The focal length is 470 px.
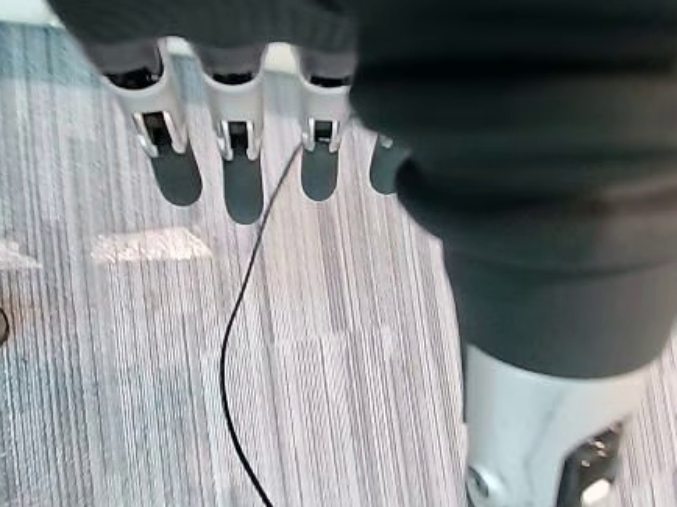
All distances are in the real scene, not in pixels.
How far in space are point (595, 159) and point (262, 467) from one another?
0.658m

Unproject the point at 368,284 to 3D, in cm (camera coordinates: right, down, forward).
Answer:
(4.8, 5.2, 77.6)

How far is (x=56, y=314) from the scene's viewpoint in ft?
1.766

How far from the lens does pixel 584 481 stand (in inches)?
3.31

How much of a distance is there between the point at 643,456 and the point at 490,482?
1.263m

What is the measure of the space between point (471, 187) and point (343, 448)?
0.700 meters

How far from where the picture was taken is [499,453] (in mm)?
80

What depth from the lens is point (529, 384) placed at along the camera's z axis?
70 mm

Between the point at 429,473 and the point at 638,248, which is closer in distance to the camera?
the point at 638,248

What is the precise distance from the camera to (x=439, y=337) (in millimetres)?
842

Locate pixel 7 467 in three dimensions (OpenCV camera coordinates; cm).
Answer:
(-36.7, 23.5, 48.1)

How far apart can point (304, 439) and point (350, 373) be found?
12.3 cm

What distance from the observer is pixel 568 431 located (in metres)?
0.073

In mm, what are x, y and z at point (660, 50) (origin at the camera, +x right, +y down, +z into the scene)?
(31, -20, 50)

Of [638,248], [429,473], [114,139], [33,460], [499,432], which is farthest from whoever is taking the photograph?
[429,473]

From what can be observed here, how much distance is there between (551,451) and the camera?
76mm

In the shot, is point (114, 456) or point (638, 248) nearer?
point (638, 248)

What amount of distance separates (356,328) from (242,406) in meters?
0.222

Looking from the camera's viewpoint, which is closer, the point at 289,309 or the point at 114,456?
the point at 114,456

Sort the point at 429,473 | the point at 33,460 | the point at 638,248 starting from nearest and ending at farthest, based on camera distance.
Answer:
the point at 638,248, the point at 33,460, the point at 429,473

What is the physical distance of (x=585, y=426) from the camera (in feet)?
0.239

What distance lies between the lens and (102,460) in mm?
528

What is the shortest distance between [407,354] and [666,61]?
0.773 metres
